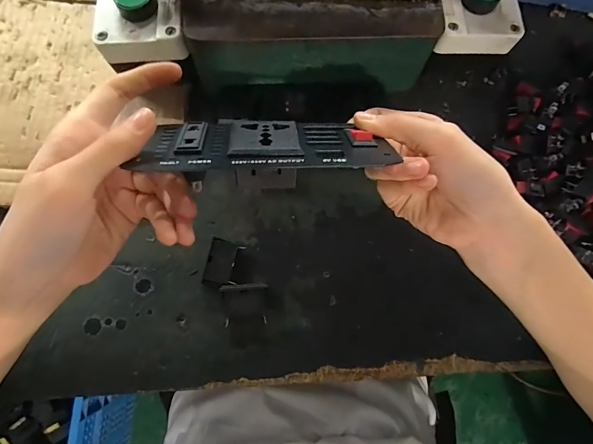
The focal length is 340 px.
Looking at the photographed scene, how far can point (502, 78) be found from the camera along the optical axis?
311mm

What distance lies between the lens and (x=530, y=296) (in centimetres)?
21.4

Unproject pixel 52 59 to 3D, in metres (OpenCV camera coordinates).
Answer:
(-0.217, -0.145, 0.303)

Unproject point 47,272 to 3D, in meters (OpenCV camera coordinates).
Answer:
(-0.128, 0.026, 0.177)

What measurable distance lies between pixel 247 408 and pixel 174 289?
0.539ft

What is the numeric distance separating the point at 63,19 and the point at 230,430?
1.385 ft

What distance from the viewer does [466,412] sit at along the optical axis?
0.922m

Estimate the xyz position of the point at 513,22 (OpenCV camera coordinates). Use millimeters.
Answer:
(171, -158, 267)

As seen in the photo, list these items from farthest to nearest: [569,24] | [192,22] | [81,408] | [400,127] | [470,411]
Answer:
[470,411] > [81,408] > [569,24] > [192,22] > [400,127]

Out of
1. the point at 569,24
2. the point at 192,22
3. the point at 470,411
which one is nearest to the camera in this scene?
the point at 192,22

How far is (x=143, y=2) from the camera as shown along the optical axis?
0.252 m

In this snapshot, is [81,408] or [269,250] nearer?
[269,250]

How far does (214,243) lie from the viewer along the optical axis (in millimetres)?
264

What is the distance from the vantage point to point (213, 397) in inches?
14.35

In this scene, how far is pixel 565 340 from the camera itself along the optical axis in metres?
0.217

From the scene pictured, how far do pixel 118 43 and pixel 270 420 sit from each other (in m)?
0.355

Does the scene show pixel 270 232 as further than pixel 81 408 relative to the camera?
No

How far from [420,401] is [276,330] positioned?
22.7cm

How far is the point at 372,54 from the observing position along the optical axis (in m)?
0.270

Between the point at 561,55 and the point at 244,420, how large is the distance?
1.501ft

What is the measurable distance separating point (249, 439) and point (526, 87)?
41.5cm

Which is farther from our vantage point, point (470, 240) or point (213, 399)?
point (213, 399)

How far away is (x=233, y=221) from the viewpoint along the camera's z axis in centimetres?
27.9
